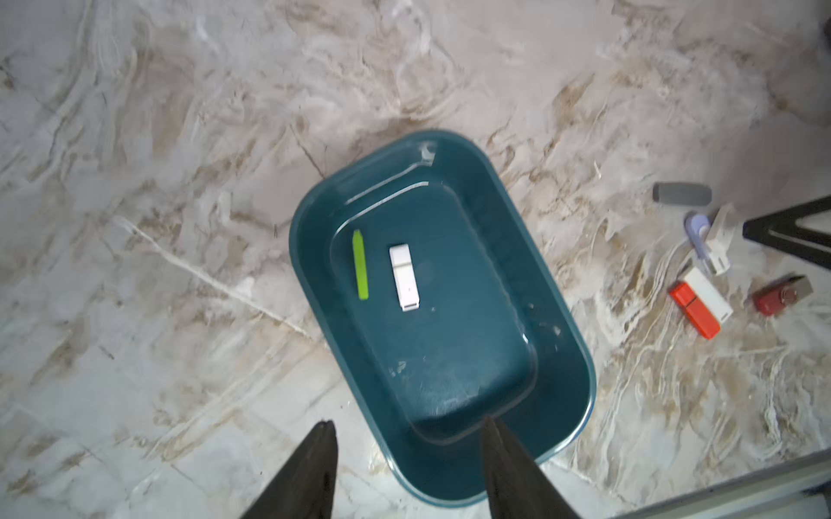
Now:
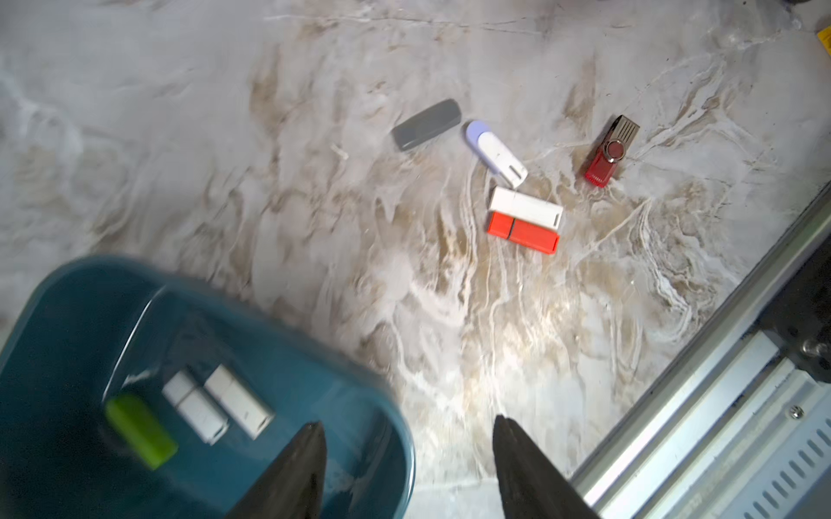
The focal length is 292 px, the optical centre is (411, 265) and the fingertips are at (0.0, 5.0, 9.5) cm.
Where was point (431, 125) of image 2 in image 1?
[683, 196]
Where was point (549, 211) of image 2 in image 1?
[723, 307]
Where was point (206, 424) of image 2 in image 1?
[407, 294]
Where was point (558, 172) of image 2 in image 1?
[738, 285]
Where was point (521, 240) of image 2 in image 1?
[692, 314]
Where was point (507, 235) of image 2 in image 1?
[685, 305]
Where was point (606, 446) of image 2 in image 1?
[672, 504]
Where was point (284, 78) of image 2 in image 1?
[587, 97]
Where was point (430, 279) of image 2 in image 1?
[612, 299]
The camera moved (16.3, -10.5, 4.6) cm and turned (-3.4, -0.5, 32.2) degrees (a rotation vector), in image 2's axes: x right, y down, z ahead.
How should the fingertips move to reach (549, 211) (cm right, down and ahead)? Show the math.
Same point in image 1: (723, 307)
Lens distortion: small
With the camera's turn undone = (723, 307) rotated by (3.4, 0.5, -32.2) degrees = (701, 114)
Shift in x = 701 - 549 = 152 px
Pixels from centre = 701 - 411 = 290 px
Depth = (focal length × move right - pixels from centre × move ahead) / shift = (292 × 16.3 - 290 × 4.6) / 152 = (4759.6 - 1334) / 152 = 3425.6 / 152 = 22.5 cm
Right of the camera ≈ 10.7 cm
Down from the camera ≈ -4.0 cm
Offset = (right, down, depth) - fingertips = (10.7, -4.0, 22.5) - (0.0, 5.0, 9.5) = (10.7, -9.0, 13.0) cm
Would the fingertips close on that exact spot? no
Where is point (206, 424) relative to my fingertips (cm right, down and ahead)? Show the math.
Same point in image 1: (407, 294)
Lens distortion: small
With the camera's turn undone = (407, 294) rotated by (3.4, 0.5, -32.2) degrees = (421, 274)
Shift in x = 421 - 206 = 215 px
Pixels from centre = 421 - 411 = 10 px
Depth = (focal length × move right - pixels from centre × move ahead) / shift = (292 × 16.3 - 10 × 4.6) / 215 = (4759.6 - 46) / 215 = 4713.6 / 215 = 21.9 cm
Right of the camera ≈ -15.5 cm
Down from the camera ≈ 11.2 cm
Offset = (right, down, depth) - fingertips = (-15.5, 11.2, 21.9) - (0.0, 5.0, 9.5) = (-15.5, 6.2, 12.4) cm
Would the fingertips close on that exact spot? no
